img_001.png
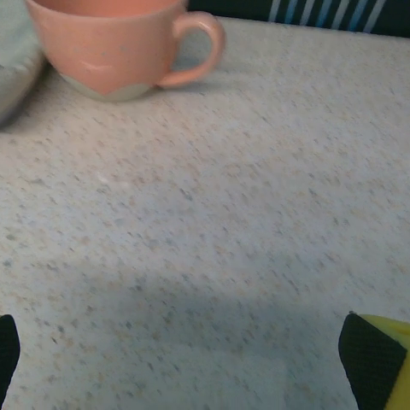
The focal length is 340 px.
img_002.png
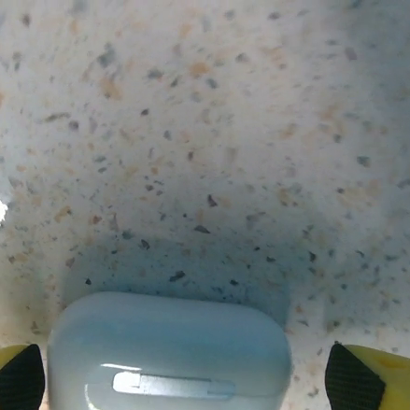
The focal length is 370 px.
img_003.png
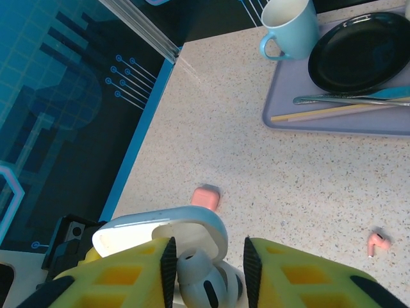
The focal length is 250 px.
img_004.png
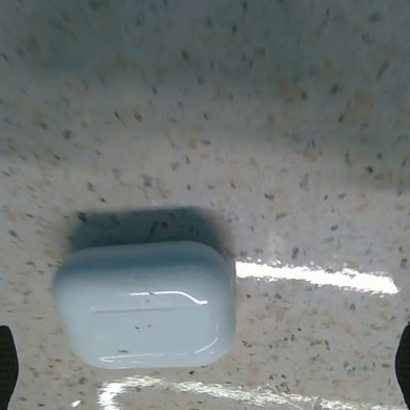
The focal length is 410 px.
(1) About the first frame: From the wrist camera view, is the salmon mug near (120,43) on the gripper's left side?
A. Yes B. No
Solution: A
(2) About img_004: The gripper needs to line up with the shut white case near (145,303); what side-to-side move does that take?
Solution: Left 1.8cm
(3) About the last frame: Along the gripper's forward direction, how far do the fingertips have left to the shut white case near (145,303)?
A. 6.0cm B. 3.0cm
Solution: B
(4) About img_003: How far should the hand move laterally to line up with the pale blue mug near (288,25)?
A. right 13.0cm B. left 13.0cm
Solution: A
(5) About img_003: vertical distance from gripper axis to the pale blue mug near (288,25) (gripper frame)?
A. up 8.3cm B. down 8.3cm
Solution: A
